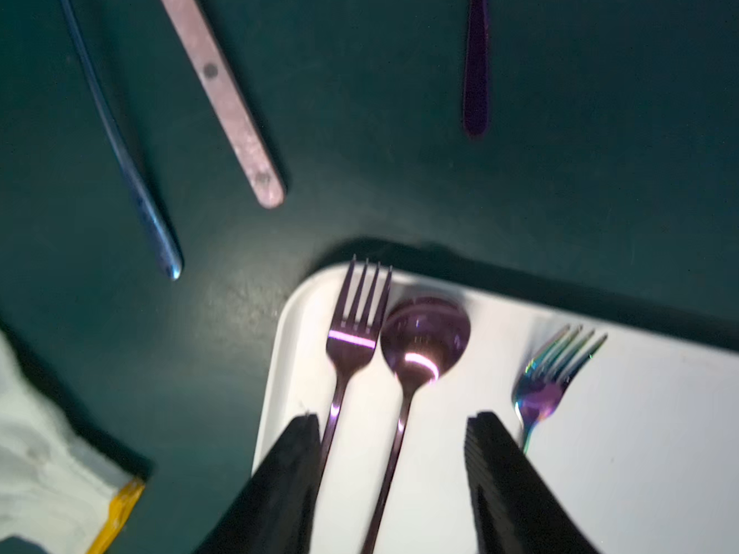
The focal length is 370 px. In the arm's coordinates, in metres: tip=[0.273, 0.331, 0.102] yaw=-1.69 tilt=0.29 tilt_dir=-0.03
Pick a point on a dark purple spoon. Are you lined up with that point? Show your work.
Dark purple spoon: pixel (428, 326)
Spot straight below the gripper: (401, 324)
Offset right in the picture ≈ 0.012 m
Offset up in the picture ≈ -0.001 m
Picture right, in the arm's axes = (cos(yaw), sin(yaw)) = (cos(-1.69), sin(-1.69)) = (-0.119, -0.993)
Picture up, in the arm's axes = (-sin(yaw), cos(yaw)) = (0.993, -0.119)
Move = offset right × picture right + offset up × picture up = 0.012 × (-0.119, -0.993) + (-0.001) × (0.993, -0.119) = (-0.002, -0.012) m
New position = tip + move = (0.273, 0.331) + (-0.002, -0.012) = (0.271, 0.319) m
Length of the move = √((-0.002)² + (-0.012)²) = 0.012 m
Lined up (within 0.02 m)? 0.012 < 0.02, so yes
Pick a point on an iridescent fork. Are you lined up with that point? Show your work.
Iridescent fork: pixel (354, 336)
Spot straight below the gripper: (401, 324)
Offset right in the picture ≈ -0.022 m
Offset up in the picture ≈ -0.010 m
Picture right, in the arm's axes = (cos(yaw), sin(yaw)) = (cos(-1.69), sin(-1.69)) = (-0.119, -0.993)
Picture up, in the arm's axes = (-sin(yaw), cos(yaw)) = (0.993, -0.119)
Move = offset right × picture right + offset up × picture up = -0.022 × (-0.119, -0.993) + (-0.010) × (0.993, -0.119) = (-0.007, 0.023) m
New position = tip + move = (0.273, 0.331) + (-0.007, 0.023) = (0.266, 0.354) m
Length of the move = √((-0.007)² + 0.023²) = 0.024 m
Lined up (within 0.02 m)? 0.024 ≥ 0.02, so no
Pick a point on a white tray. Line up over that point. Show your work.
White tray: pixel (724, 465)
Spot straight below the gripper: (401, 324)
Offset right in the picture ≈ 0.171 m
Offset up in the picture ≈ -0.077 m
Picture right, in the arm's axes = (cos(yaw), sin(yaw)) = (cos(-1.69), sin(-1.69)) = (-0.119, -0.993)
Picture up, in the arm's axes = (-sin(yaw), cos(yaw)) = (0.993, -0.119)
Move = offset right × picture right + offset up × picture up = 0.171 × (-0.119, -0.993) + (-0.077) × (0.993, -0.119) = (-0.097, -0.161) m
New position = tip + move = (0.273, 0.331) + (-0.097, -0.161) = (0.176, 0.170) m
Length of the move = √((-0.097)² + (-0.161)²) = 0.188 m
Lined up already (within 0.02 m)? 0.188 ≥ 0.02, so no
